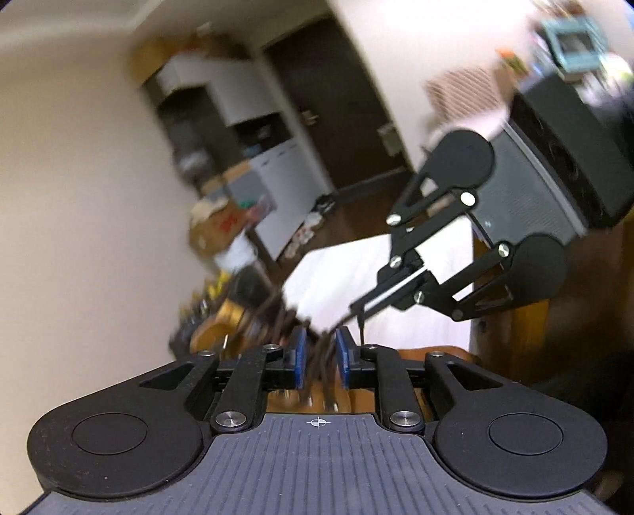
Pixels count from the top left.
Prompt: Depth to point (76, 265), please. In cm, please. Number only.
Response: 133.8

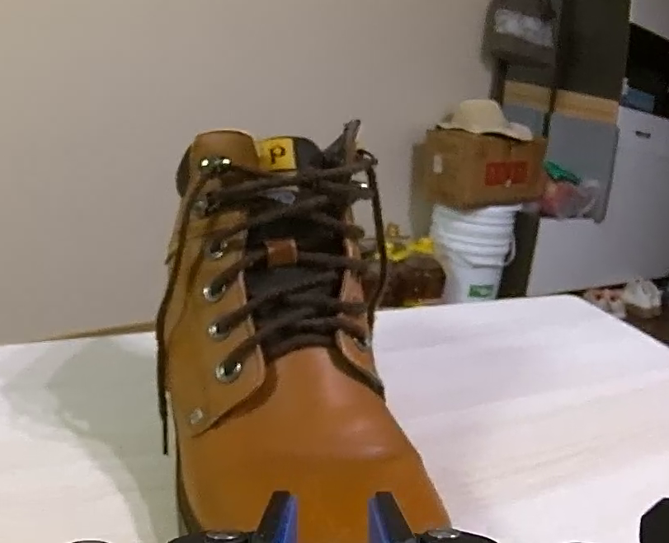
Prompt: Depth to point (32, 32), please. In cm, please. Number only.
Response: 155.0

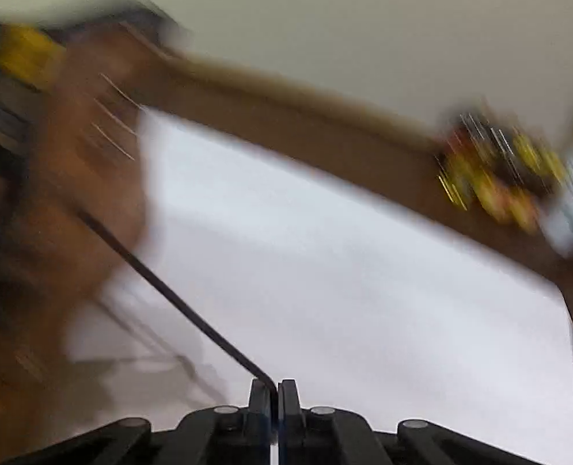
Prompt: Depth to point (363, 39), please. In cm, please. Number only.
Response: 163.3

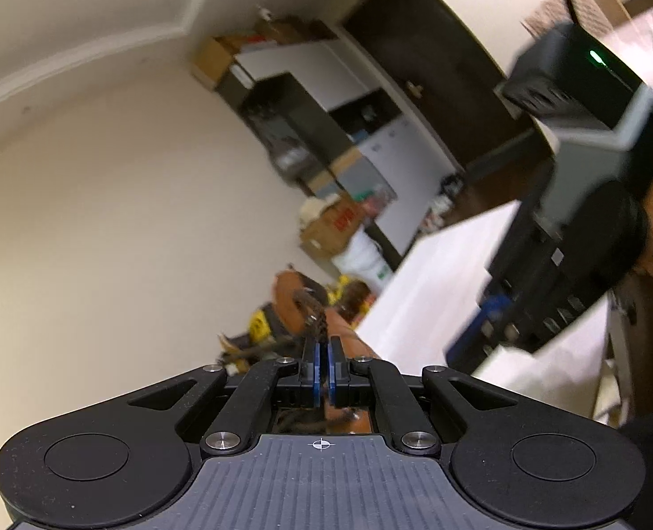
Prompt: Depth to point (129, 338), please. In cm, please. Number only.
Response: 152.7

